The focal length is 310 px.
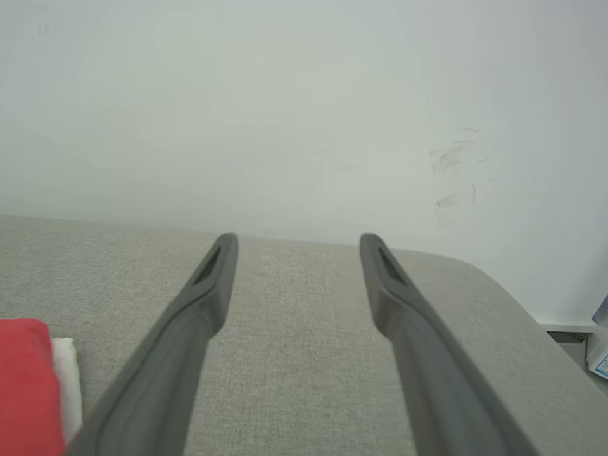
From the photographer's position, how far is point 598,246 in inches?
28.00

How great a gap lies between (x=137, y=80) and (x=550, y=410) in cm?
67.8

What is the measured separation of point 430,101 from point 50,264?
0.61 meters

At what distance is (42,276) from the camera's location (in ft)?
0.97

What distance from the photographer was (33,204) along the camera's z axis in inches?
23.53

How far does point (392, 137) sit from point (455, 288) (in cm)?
30.2

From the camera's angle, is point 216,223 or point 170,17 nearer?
point 170,17

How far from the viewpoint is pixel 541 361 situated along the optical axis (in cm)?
30.4

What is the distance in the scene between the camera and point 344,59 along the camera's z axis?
512mm

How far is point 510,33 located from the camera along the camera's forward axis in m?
0.51

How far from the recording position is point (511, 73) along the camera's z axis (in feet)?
1.75

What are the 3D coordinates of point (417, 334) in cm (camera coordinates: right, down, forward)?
(2.6, 2.4, 7.2)

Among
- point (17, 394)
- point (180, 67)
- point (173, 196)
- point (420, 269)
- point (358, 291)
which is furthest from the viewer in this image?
point (173, 196)

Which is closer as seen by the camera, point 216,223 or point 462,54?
point 462,54

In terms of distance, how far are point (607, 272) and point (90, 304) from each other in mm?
1055

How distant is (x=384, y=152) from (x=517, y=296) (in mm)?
521

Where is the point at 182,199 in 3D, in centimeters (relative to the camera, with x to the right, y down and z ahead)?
(-23.9, -5.6, 60.4)

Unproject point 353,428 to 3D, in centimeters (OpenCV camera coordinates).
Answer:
(3.4, 13.7, 21.1)

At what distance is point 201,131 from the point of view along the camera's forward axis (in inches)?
21.64

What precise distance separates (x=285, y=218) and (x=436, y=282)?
32.2 centimetres

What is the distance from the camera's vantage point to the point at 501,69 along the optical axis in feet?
1.74

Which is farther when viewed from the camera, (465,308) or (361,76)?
(361,76)

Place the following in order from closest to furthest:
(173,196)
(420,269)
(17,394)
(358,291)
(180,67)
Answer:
1. (17,394)
2. (358,291)
3. (420,269)
4. (180,67)
5. (173,196)
